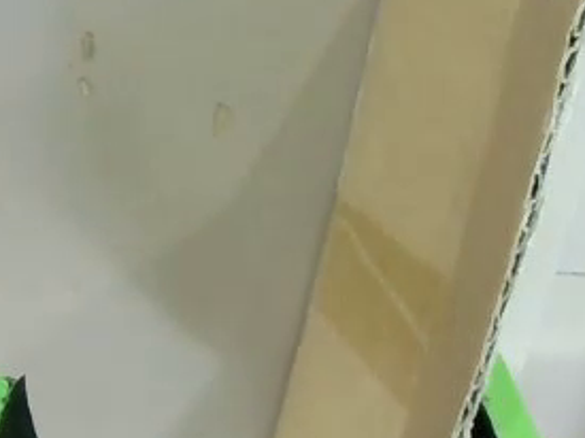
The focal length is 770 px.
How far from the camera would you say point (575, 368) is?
410 millimetres

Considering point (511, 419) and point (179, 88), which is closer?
point (511, 419)

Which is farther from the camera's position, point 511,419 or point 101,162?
point 101,162

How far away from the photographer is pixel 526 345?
0.389 metres

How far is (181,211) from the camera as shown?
0.296 metres

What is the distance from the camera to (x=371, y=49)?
300mm

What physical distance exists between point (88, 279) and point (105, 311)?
0.016m

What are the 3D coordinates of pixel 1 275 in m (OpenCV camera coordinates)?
(-0.110, 0.022, 0.277)

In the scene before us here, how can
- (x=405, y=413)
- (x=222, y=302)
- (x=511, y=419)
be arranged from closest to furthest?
(x=511, y=419) → (x=405, y=413) → (x=222, y=302)

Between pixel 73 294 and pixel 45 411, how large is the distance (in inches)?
2.20

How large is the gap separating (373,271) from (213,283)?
7.0 centimetres

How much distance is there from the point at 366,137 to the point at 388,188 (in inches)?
1.18

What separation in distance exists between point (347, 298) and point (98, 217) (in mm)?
100

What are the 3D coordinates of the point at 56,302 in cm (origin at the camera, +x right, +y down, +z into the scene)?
(-9.2, 3.4, 28.9)

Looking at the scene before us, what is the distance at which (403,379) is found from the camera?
0.814ft

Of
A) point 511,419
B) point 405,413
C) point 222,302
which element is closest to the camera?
point 511,419

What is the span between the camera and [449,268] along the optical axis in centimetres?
23.0

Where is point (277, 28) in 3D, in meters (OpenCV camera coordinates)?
(-0.005, -0.072, 0.285)

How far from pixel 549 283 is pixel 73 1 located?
267 millimetres

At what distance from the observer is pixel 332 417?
0.970 feet

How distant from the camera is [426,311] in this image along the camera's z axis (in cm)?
24.0

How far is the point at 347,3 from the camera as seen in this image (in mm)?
293

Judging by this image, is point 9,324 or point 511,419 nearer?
point 511,419
